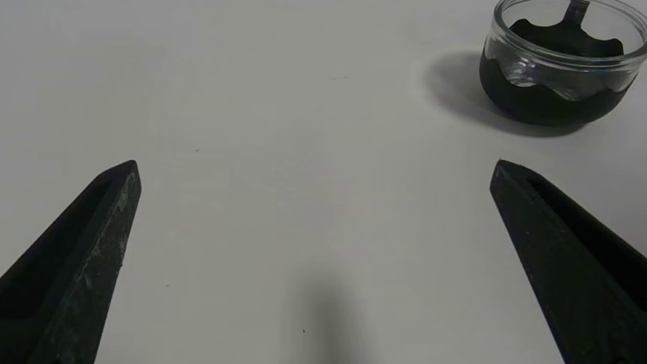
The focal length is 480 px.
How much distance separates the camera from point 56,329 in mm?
70

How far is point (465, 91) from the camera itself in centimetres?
29.9

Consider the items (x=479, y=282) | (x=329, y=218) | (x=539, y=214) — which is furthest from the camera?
(x=329, y=218)

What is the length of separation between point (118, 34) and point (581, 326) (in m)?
0.346

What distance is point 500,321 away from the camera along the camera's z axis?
0.196 m

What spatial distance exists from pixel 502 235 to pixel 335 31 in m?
0.193

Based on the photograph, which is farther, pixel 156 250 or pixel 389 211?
pixel 389 211

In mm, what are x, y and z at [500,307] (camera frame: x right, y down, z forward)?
(70, 50, 200)

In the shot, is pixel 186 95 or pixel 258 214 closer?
pixel 258 214

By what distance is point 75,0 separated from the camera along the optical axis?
1.243ft

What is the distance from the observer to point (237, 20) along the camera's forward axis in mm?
356

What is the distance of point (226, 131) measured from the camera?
269mm

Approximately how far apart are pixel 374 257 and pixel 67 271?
15.3cm

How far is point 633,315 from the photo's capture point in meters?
0.079

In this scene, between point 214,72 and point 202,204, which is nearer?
point 202,204

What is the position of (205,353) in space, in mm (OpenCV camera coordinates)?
(-46, 66, 181)

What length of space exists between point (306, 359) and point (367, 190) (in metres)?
0.090

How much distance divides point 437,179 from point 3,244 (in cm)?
21.2

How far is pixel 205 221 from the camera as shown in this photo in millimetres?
224

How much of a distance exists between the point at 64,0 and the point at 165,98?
0.179 meters

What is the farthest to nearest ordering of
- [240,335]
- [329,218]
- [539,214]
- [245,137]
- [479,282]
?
[245,137] > [329,218] > [479,282] > [240,335] > [539,214]

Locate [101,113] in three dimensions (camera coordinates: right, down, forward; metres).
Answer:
(-0.135, -0.042, 0.279)

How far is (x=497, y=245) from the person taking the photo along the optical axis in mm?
221
